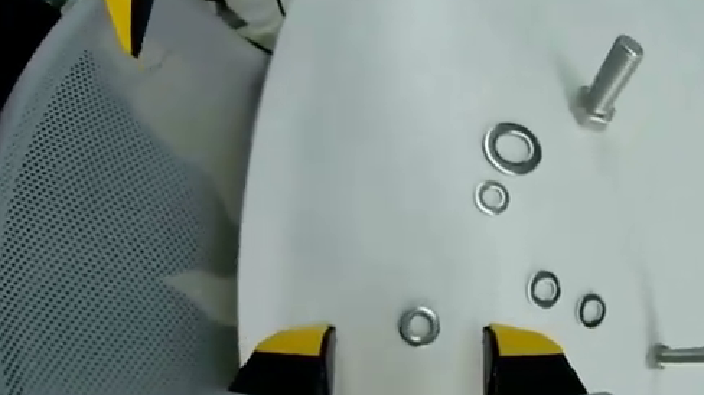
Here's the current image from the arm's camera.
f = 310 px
object width the small washer at pixel x=420, y=326	0.7 in
depth at the small washer at pixel x=420, y=326	5.2 in
